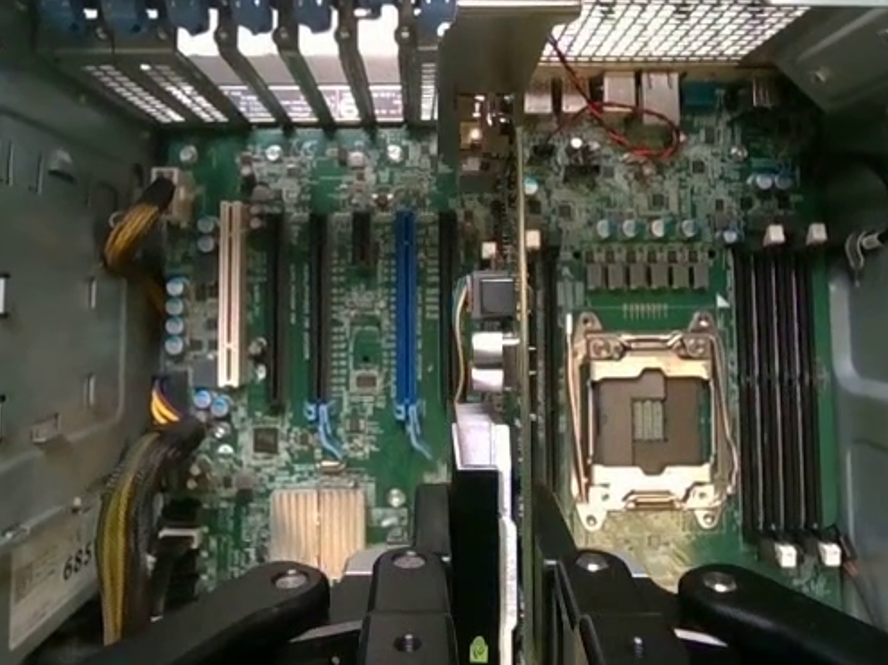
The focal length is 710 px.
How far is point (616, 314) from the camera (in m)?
0.34
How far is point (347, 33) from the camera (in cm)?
23.7
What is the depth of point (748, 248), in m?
0.34
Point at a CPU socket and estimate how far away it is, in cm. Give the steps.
Position in the image: (655, 449)
Endpoints: (650, 335), (652, 508)
Size in the image = sqrt((652 - 650)^2 + (508 - 335)^2) = 173 px
Actual size: about 8.2 cm
Distance = focal length * actual size / size in the image = 710 * 8.2 / 173 = 33.7 cm
